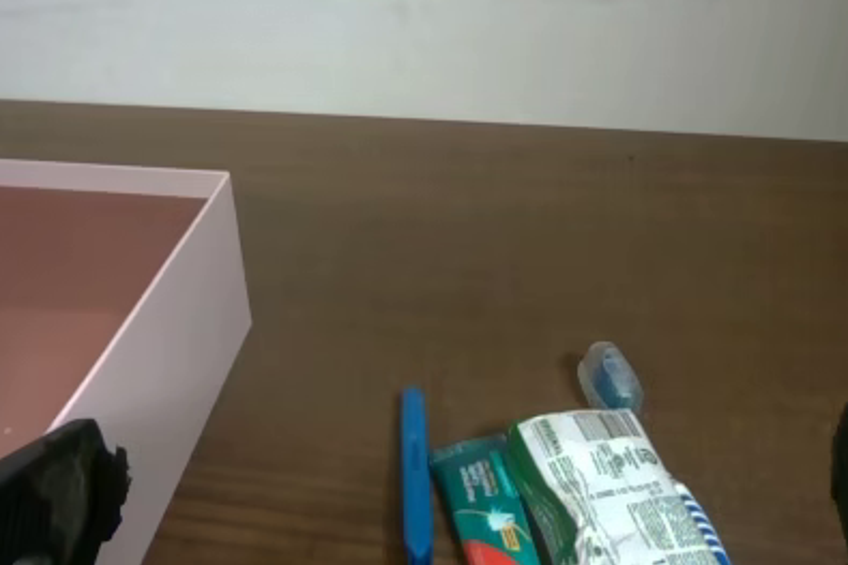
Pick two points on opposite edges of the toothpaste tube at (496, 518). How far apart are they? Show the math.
True size ≈ 2.6 cm
Opposite edges: (457, 530), (523, 510)
Size in pixels = √((523 − 457)² + (530 − 510)²) = 69 px
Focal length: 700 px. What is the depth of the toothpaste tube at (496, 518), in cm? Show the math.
Depth = focal length × true size ÷ size in pixels = 700 × 2.6 ÷ 69 = 26.4 cm
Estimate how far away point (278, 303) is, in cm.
39.4
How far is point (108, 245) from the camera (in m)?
0.354
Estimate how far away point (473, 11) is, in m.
0.575
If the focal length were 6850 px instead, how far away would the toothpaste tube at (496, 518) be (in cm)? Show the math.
Depth = focal length × true size ÷ size in pixels = 6850 × 2.6 ÷ 69 = 258.1 cm
